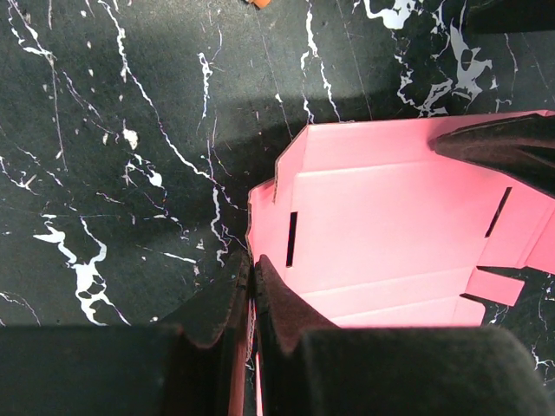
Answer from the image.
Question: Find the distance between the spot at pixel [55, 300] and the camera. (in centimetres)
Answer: 18.6 cm

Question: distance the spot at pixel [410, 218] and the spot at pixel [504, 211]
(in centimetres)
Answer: 6.0 cm

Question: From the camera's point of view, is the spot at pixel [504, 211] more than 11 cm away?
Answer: yes

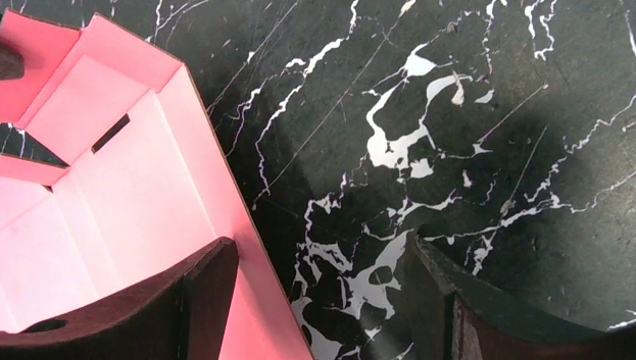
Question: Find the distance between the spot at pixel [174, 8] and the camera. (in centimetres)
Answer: 18.8 cm

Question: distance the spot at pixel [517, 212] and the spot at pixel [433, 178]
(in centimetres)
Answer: 2.8 cm

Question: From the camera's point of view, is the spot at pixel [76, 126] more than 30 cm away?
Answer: no

